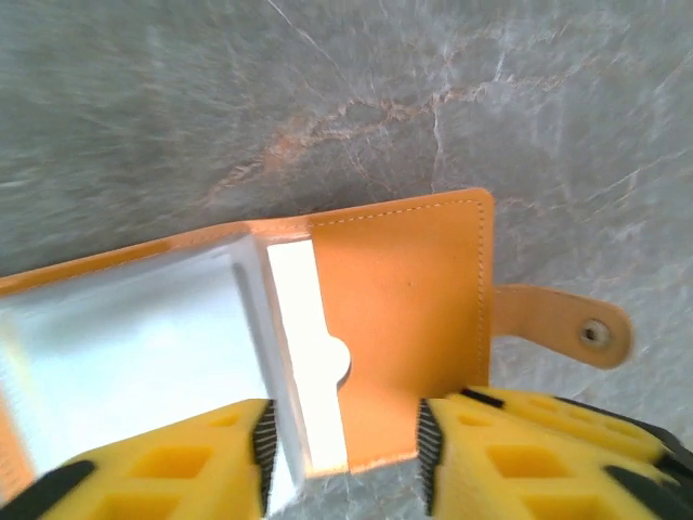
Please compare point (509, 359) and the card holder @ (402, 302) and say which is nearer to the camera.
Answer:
the card holder @ (402, 302)
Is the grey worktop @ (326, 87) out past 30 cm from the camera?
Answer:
no
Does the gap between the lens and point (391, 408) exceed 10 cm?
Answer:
yes
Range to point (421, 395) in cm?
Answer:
roughly 15.6 cm
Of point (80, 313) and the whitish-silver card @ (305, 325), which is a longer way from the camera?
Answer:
the whitish-silver card @ (305, 325)
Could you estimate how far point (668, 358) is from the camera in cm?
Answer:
roughly 29.6 cm
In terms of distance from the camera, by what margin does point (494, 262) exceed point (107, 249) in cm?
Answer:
roughly 7.3 cm
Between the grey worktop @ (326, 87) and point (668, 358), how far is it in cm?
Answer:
roughly 31.0 cm
